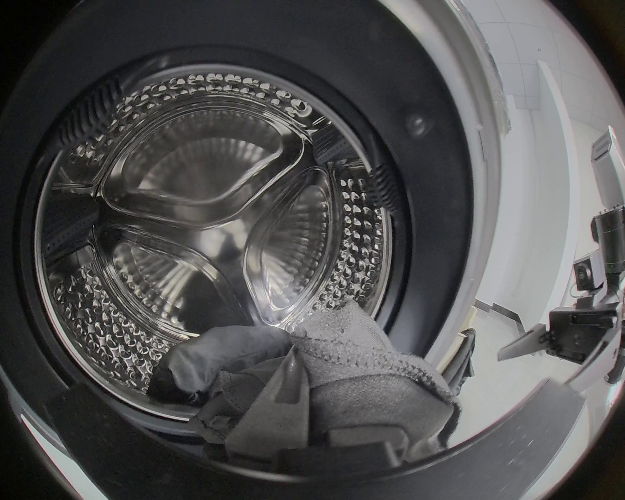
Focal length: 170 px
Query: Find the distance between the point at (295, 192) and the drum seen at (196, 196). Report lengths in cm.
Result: 18.3 cm
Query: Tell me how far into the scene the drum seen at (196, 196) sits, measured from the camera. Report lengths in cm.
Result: 23.5 cm
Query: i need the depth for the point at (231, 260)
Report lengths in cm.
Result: 28.6 cm
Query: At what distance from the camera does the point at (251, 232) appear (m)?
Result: 0.291 m
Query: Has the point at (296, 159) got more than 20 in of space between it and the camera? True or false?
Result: False
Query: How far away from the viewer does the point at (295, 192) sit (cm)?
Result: 32.8 cm
